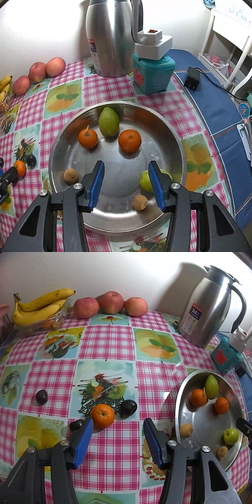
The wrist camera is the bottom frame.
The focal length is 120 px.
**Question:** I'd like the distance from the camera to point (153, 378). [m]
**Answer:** Roughly 0.238 m.

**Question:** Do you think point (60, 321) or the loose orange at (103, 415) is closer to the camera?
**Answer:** The loose orange at (103, 415).

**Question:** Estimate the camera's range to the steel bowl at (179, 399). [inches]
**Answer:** Roughly 7.3 in.

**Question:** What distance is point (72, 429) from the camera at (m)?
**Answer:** Roughly 0.154 m.

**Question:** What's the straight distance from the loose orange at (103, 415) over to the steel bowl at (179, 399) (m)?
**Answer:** Roughly 0.126 m.

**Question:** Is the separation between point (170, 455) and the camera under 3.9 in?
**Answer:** Yes.

